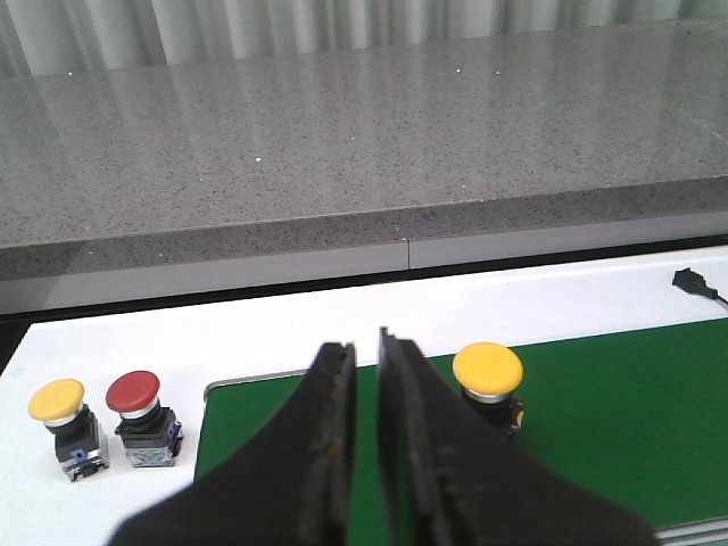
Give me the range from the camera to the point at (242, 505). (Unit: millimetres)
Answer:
60mm.
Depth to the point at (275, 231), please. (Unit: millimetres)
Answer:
Somewhere near 572mm.
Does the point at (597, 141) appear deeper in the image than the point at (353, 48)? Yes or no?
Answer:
No
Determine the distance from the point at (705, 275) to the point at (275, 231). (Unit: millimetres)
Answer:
Straight line: 454mm.
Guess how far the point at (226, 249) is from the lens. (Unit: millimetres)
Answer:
Looks like 581mm.
